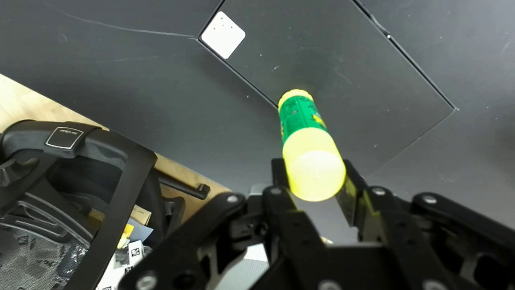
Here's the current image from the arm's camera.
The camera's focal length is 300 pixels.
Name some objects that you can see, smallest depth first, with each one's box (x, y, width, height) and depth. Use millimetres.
white square plate: [201, 11, 44, 48]; 228 mm
black office chair: [0, 121, 209, 169]; 718 mm

